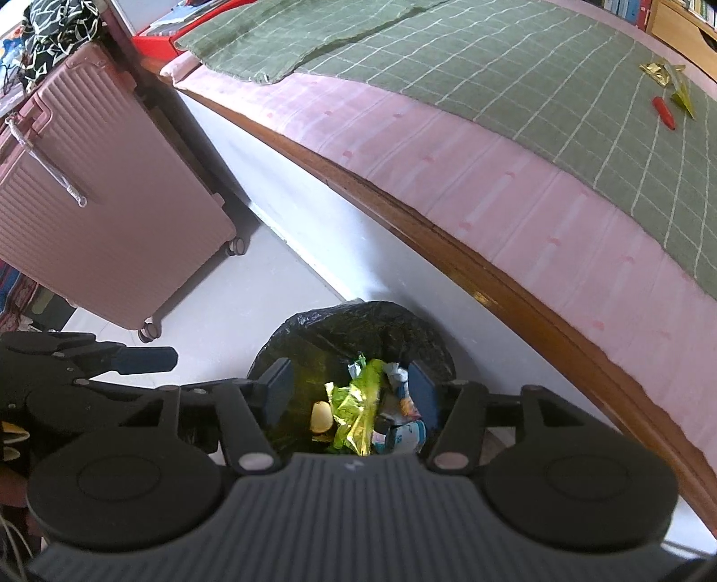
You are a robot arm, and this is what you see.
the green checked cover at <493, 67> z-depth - 21.6 cm.
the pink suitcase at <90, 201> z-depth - 54.8 cm.
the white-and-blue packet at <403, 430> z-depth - 46.7 cm.
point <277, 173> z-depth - 46.9 cm.
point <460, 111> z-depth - 20.0 cm.
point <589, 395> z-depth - 14.1 cm.
